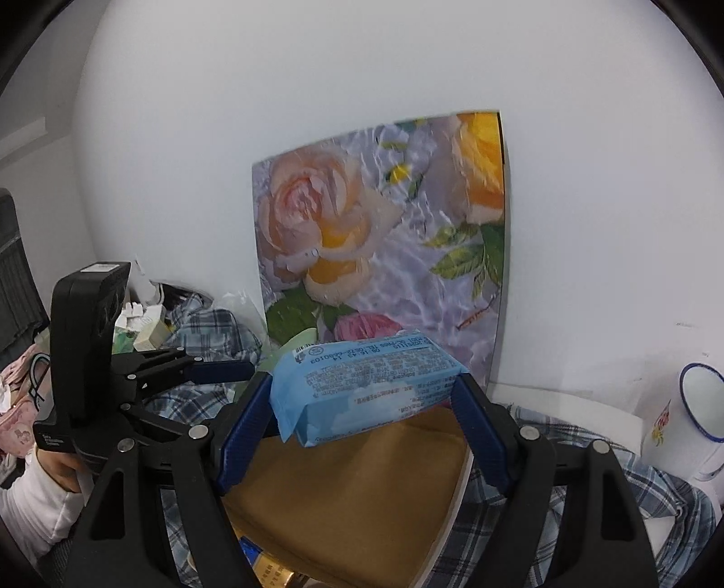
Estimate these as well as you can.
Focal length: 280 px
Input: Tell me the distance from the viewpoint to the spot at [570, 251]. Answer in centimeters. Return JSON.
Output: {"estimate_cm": 20.4}
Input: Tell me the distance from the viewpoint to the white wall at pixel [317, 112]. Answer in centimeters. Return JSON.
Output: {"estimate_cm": 25.2}
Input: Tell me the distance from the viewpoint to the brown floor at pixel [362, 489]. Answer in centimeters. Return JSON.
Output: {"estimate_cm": 21.7}
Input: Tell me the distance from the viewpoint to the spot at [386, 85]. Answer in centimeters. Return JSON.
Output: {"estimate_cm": 20.7}
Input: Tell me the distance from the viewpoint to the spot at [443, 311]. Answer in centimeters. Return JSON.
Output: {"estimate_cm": 23.0}
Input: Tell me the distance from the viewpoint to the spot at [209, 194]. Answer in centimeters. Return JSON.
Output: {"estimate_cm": 39.9}
